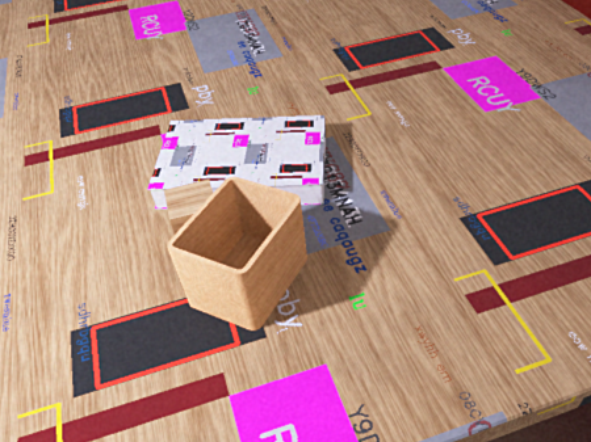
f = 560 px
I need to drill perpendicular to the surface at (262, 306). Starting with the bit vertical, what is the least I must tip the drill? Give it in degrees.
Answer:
90
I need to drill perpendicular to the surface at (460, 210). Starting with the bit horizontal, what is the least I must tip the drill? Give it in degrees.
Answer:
90
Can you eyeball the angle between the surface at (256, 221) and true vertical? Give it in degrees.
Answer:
0
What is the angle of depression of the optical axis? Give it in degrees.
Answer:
43
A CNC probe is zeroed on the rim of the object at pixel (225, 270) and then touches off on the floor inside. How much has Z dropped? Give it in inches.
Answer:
2.8
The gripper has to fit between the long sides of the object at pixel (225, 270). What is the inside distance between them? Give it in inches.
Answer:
2.7
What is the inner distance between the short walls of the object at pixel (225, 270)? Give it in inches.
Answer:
3.7
